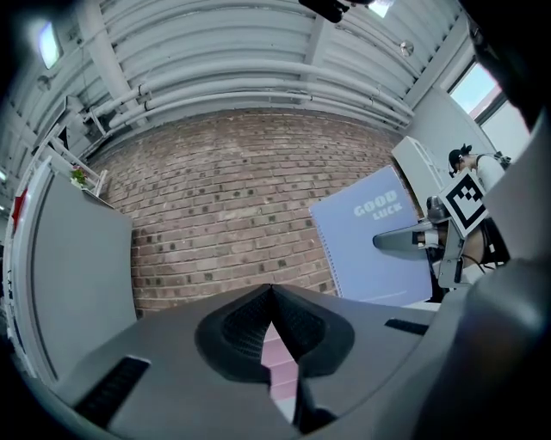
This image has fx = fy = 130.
how far away is the surface at (269, 211) from the surface at (174, 127)
(Unit: centimetres)
Answer: 121.1 centimetres.
depth of the surface at (174, 127)
(Unit: centimetres)
Answer: 86.5 centimetres.
Report the depth value at the surface at (203, 195). (Unit: centimetres)
Answer: 69.5 centimetres.
Would the surface at (263, 281) be more than 110 centimetres from the camera in this shot?
Answer: No.
